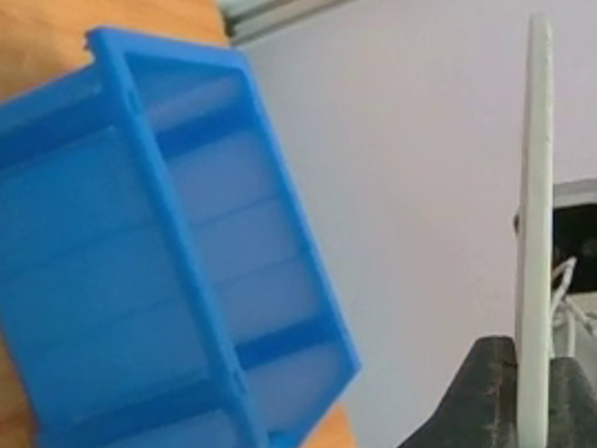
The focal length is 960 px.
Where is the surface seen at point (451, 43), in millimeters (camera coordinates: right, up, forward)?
(144, 168, 890)

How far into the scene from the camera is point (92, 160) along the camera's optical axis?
478 mm

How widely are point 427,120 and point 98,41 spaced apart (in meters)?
0.48

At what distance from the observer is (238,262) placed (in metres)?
0.60

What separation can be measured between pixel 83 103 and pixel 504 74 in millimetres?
497

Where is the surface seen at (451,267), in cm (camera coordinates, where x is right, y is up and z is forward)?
(14.3, -4.0, 88.5)

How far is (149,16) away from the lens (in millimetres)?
771

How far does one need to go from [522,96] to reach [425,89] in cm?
9.3

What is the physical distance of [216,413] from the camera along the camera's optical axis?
1.510 ft

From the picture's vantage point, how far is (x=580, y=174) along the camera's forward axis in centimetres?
84.1

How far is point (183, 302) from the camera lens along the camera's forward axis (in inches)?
18.27

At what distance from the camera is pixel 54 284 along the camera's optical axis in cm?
49.5

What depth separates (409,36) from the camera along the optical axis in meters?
0.91

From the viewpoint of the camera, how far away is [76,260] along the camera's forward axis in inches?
19.20

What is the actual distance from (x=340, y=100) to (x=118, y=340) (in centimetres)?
49.6

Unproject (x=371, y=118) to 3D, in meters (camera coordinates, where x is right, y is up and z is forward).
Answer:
(0.072, 0.099, 0.918)
